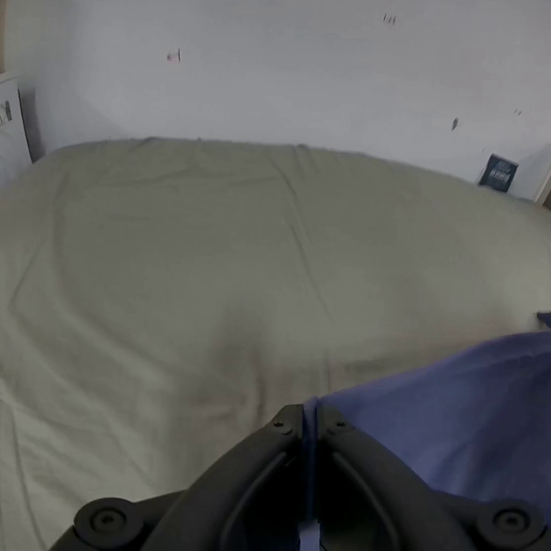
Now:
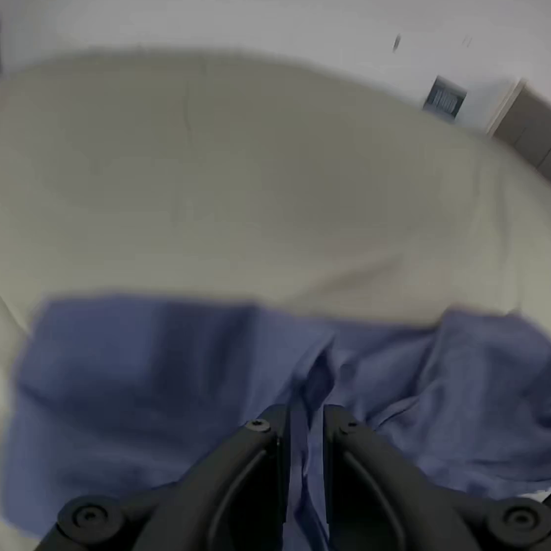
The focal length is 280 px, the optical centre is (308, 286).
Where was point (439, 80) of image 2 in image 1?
[493, 158]
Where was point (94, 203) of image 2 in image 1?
hidden
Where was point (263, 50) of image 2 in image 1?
[324, 141]
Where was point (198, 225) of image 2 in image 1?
hidden
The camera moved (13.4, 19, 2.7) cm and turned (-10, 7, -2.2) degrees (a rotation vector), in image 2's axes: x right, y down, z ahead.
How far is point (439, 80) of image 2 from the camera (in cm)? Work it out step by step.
Match in image 1: (493, 158)
Lens distortion: too large to triangulate
Depth by eye ~ 88.2 cm
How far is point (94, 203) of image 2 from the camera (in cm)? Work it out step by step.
Match in image 1: hidden, so can't triangulate
Depth by eye ~ 19.9 cm
